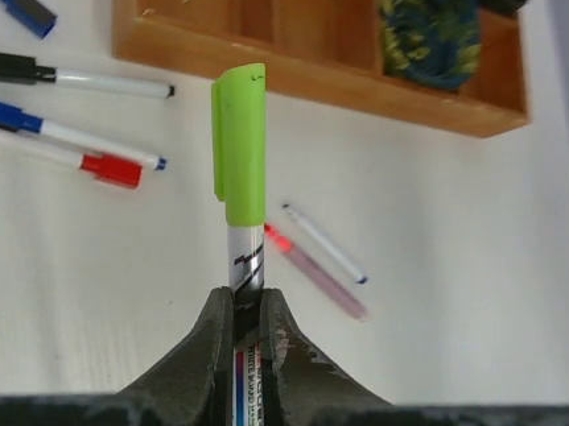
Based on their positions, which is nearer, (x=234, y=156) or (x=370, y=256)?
(x=234, y=156)

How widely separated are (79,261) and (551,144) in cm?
48.6

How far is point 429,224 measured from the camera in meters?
0.431

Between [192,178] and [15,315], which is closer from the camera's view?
[15,315]

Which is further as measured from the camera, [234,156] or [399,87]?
[399,87]

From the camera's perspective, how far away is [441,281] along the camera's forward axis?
0.428m

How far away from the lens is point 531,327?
48.3cm

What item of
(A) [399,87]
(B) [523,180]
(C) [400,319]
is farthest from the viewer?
(B) [523,180]

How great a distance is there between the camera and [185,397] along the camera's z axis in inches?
2.92

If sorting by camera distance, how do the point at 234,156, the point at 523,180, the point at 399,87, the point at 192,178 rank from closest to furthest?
1. the point at 234,156
2. the point at 192,178
3. the point at 399,87
4. the point at 523,180

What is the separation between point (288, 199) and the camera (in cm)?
35.9

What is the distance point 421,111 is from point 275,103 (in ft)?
0.407

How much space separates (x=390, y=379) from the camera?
382 mm

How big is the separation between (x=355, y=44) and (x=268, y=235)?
0.508 ft

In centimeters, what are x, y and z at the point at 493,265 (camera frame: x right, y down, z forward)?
(18.6, 4.8, 46.7)

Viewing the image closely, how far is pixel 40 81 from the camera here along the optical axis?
10.88 inches

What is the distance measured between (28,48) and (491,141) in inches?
15.73

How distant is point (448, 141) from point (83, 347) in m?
0.343

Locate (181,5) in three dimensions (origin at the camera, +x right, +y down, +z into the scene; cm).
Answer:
(-6.7, -13.4, 33.5)

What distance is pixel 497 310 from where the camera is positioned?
1.509 feet

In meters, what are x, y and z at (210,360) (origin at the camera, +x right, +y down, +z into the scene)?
(-0.013, 0.027, 0.092)

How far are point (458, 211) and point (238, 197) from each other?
1.171ft

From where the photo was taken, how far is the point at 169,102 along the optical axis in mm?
323
